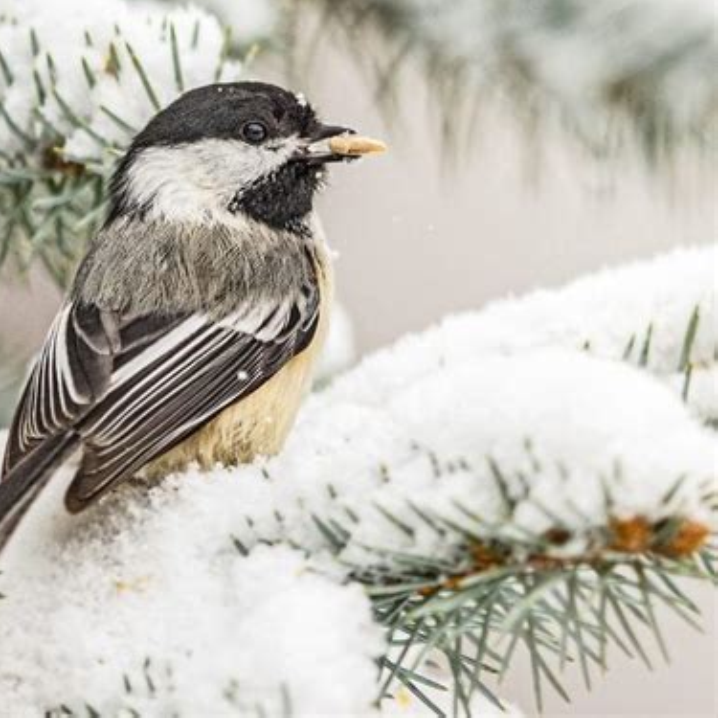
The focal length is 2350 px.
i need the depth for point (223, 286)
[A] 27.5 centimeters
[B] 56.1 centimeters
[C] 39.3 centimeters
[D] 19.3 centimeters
[C]
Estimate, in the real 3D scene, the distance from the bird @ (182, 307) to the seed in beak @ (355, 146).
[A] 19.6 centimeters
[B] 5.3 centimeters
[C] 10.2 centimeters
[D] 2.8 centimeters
[B]
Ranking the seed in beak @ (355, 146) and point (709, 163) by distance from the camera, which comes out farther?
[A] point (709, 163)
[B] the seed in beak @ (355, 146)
[A]
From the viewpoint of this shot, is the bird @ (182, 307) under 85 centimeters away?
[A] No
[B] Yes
[B]
